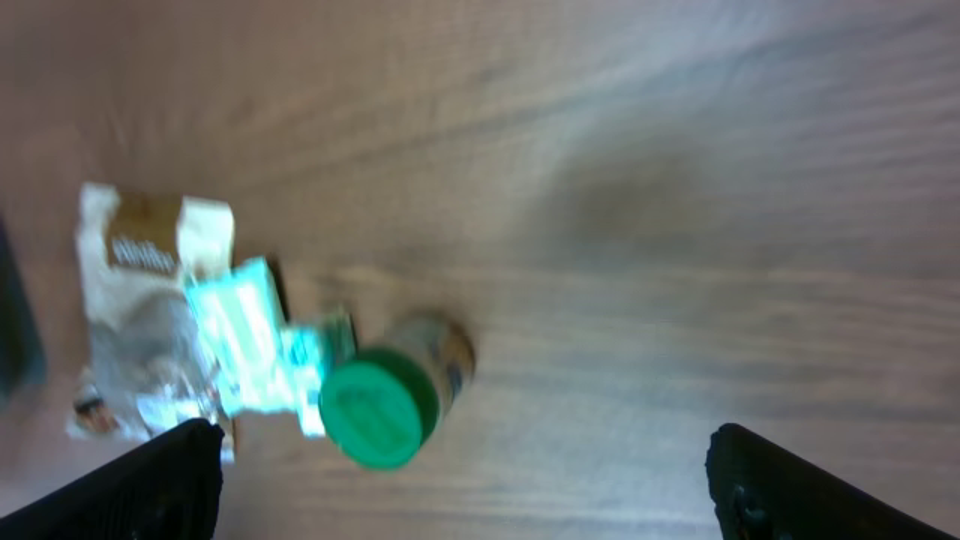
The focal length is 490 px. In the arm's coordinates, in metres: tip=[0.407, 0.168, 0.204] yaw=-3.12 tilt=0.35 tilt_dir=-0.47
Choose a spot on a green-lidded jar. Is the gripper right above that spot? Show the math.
Green-lidded jar: pixel (392, 390)
Going straight down, the gripper lands at: (587, 239)
Error right in the picture ≈ -0.090 m
Error up in the picture ≈ -0.072 m
Picture right, in the arm's axes = (cos(yaw), sin(yaw)) = (cos(-3.12), sin(-3.12)) = (-1.000, -0.022)
Picture up, in the arm's axes = (-sin(yaw), cos(yaw)) = (0.022, -1.000)
Move = error right × picture right + error up × picture up = -0.090 × (-1.000, -0.022) + (-0.072) × (0.022, -1.000) = (0.088, 0.074) m
Target = tip + move = (0.407, 0.168) + (0.088, 0.074) = (0.495, 0.242) m
Distance to move = √(0.088² + 0.074²) = 0.115 m
Lined up (within 0.02 m)? 0.115 ≥ 0.02, so no
